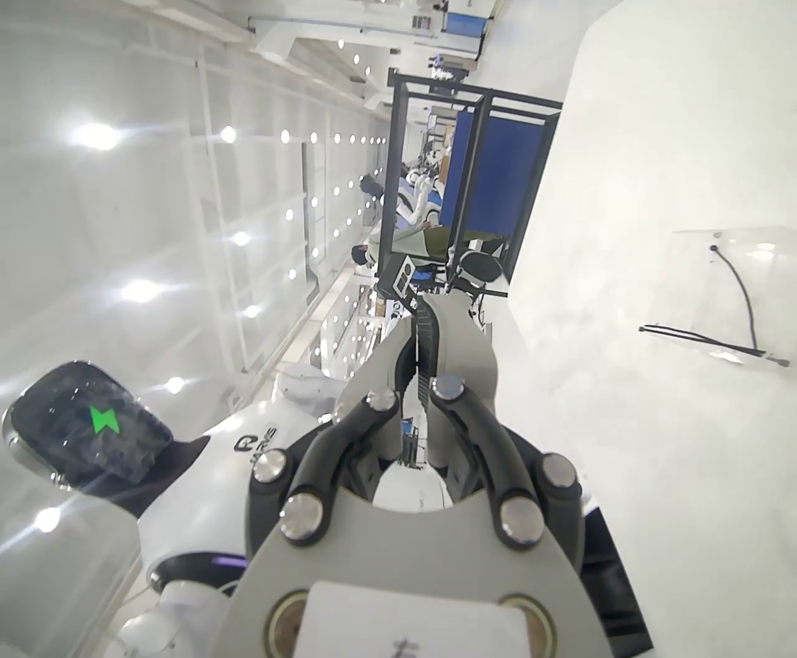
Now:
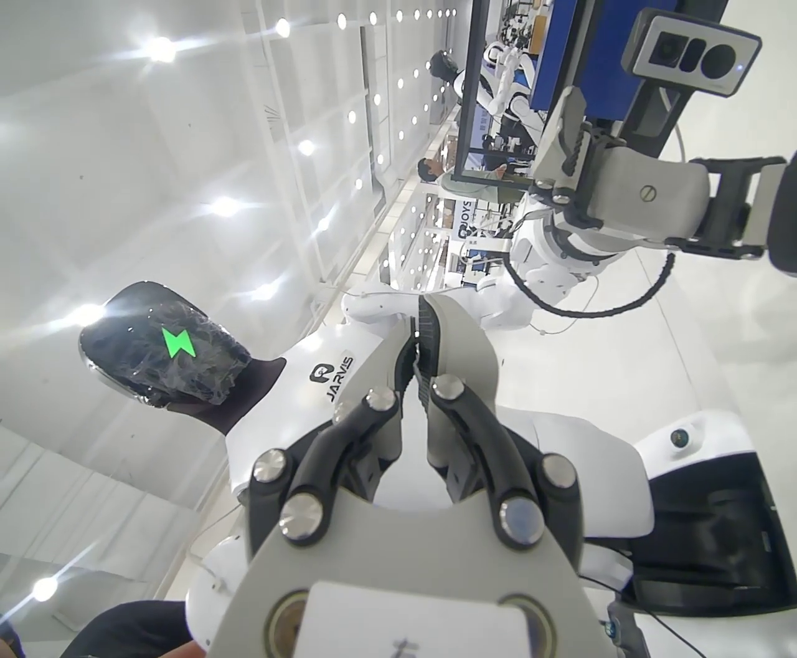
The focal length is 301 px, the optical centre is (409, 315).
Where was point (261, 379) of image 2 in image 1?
[180, 458]
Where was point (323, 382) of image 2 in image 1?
[247, 451]
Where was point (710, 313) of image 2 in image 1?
[538, 377]
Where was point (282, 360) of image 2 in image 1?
[205, 438]
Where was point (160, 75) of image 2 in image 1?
[95, 159]
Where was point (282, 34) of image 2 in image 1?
[227, 140]
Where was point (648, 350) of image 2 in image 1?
[546, 420]
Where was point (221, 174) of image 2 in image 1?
[146, 256]
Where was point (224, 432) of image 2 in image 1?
[137, 515]
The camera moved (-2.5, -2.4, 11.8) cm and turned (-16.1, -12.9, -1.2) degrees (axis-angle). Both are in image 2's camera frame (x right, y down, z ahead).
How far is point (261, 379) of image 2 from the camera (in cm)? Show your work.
Match in image 1: (180, 458)
Lens distortion: too large to triangulate
Estimated depth ~ 46.2 cm
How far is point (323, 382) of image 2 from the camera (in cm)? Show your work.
Match in image 1: (247, 451)
Lens distortion: too large to triangulate
Estimated depth ~ 40.4 cm
